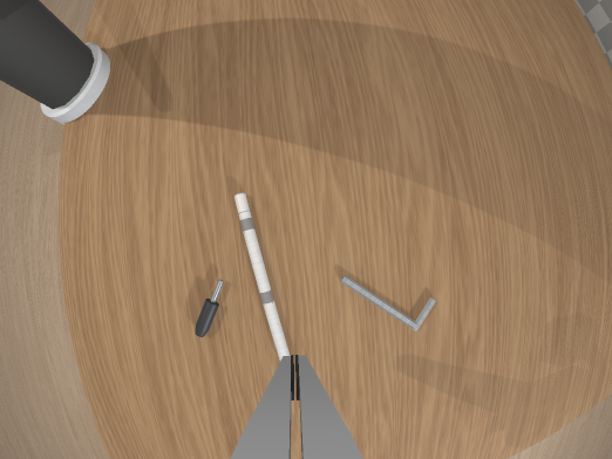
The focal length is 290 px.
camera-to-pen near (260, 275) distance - 20.1 cm.
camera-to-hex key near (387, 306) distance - 20.5 cm.
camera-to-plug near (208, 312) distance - 19.6 cm.
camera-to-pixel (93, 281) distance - 20.5 cm.
